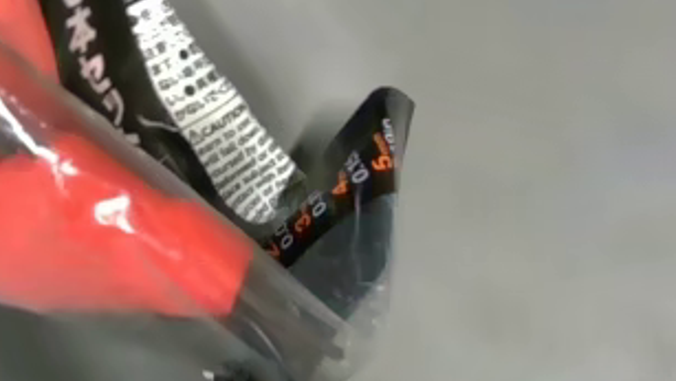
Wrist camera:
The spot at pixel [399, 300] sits 135 mm from the camera.
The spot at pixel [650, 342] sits 162 mm from the camera.
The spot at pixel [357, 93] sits 122 mm from the camera.
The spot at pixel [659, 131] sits 150 mm from the camera.
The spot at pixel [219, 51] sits 112 mm from the camera.
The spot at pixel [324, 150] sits 123 mm from the camera.
